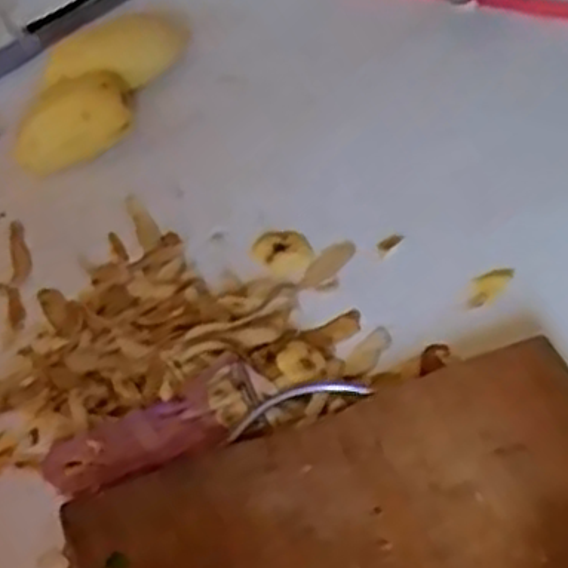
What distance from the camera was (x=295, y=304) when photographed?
685 millimetres

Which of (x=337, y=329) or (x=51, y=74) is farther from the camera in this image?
(x=51, y=74)

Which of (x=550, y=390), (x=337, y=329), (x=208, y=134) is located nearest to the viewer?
(x=550, y=390)

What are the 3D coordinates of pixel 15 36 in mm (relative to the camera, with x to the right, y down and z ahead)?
(-246, -226, 886)

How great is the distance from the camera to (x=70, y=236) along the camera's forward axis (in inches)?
29.11

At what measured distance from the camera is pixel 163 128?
802 millimetres

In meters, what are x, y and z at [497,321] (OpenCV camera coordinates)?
(0.147, 0.027, 0.679)

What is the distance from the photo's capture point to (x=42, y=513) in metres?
0.60

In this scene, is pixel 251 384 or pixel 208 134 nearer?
pixel 251 384

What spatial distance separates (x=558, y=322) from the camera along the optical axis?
682mm

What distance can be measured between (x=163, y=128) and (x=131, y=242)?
12.0 cm

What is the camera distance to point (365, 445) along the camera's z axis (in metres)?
0.59

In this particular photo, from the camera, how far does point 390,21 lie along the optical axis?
87.9cm

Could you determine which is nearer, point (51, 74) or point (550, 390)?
point (550, 390)

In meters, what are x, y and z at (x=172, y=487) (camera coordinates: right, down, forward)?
(-0.068, 0.125, 0.580)

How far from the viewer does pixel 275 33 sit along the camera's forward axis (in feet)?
2.84

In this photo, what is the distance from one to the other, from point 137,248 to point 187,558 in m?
0.26

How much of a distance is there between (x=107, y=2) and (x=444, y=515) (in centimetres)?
58.1

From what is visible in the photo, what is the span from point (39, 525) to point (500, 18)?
58.0 cm

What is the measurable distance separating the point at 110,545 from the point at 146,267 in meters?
0.23

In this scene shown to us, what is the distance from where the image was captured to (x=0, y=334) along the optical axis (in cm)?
67.7

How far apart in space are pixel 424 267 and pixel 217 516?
0.25 meters

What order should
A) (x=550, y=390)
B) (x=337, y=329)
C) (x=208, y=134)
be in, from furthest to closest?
(x=208, y=134) → (x=337, y=329) → (x=550, y=390)
